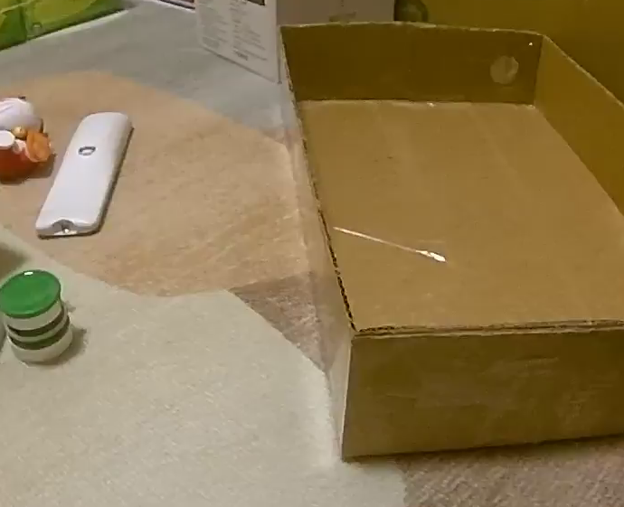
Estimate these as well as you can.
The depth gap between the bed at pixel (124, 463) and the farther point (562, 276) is 105 mm.
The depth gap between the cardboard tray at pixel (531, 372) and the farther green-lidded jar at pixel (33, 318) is 44 mm.
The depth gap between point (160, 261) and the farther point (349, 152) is 97 mm.
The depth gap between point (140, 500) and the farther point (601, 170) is 195 mm.
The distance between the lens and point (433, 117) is 501 mm.
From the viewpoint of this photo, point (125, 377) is 285 mm away.
